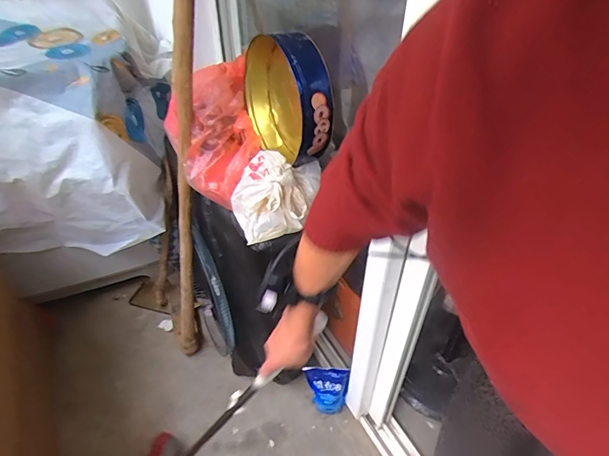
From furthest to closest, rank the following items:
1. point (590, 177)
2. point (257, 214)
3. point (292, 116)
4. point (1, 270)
point (1, 270) > point (292, 116) > point (257, 214) > point (590, 177)

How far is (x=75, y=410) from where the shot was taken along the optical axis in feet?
3.74

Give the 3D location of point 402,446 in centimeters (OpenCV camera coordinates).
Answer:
(27.3, 61.1, 111.4)

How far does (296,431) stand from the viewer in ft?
3.82

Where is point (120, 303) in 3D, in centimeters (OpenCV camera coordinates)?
(-67.4, 27.5, 146.0)

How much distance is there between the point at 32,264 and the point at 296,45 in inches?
43.40

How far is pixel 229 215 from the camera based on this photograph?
92.3cm

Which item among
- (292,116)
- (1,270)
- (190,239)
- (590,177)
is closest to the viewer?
(590,177)

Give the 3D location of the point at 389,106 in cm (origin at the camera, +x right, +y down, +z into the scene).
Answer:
(5.0, -7.1, 23.5)

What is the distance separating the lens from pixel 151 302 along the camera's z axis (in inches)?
57.65

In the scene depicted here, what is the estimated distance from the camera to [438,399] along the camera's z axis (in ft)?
3.88

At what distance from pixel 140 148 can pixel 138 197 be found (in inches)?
5.83

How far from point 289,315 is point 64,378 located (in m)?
1.00

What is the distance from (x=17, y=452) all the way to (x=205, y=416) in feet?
1.56

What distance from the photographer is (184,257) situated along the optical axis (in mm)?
1101

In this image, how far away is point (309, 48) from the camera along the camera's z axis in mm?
723

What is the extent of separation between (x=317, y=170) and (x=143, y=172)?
60.2 centimetres

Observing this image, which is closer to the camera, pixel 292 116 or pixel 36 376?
pixel 292 116

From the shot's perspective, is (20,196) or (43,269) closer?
(20,196)

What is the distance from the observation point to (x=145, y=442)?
114.2 centimetres

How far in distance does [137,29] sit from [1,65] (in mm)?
545

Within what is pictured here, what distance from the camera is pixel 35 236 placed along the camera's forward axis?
1.22 m

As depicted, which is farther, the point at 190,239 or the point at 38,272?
the point at 38,272
